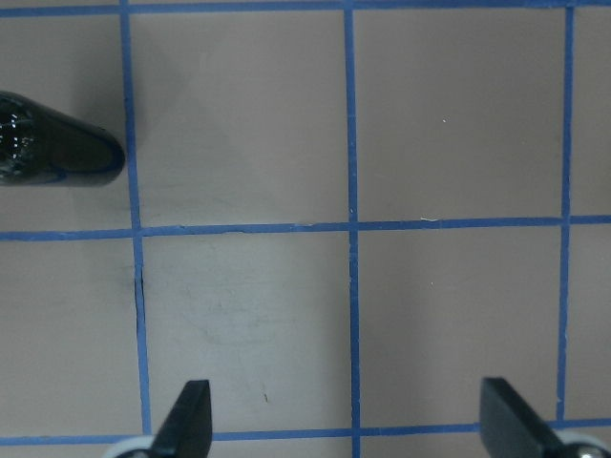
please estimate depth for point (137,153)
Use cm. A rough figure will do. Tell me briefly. It's roughly 49 centimeters from the lens.
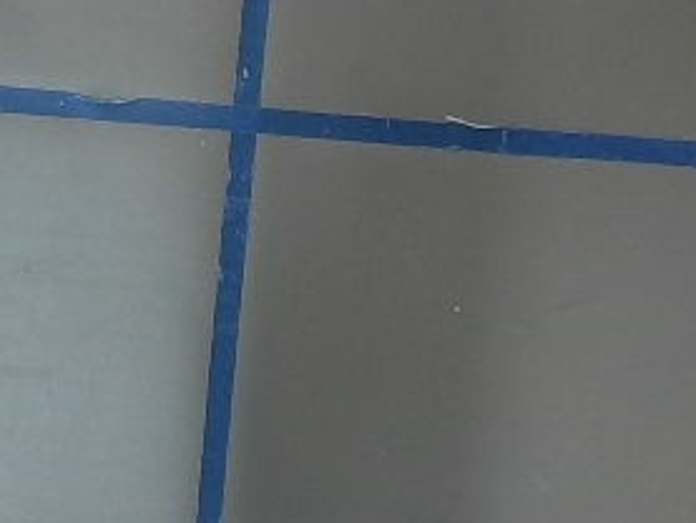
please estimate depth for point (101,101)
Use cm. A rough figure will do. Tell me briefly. It's roughly 43 centimeters from the lens.
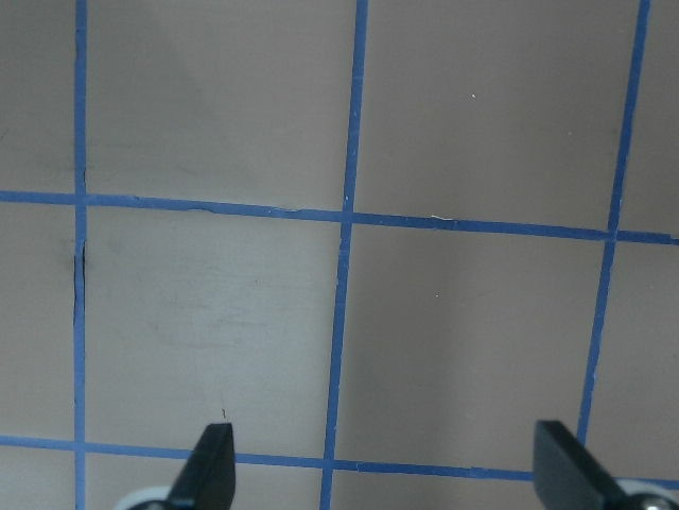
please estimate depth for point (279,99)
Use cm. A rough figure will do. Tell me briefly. It's roughly 43 centimeters from the lens.
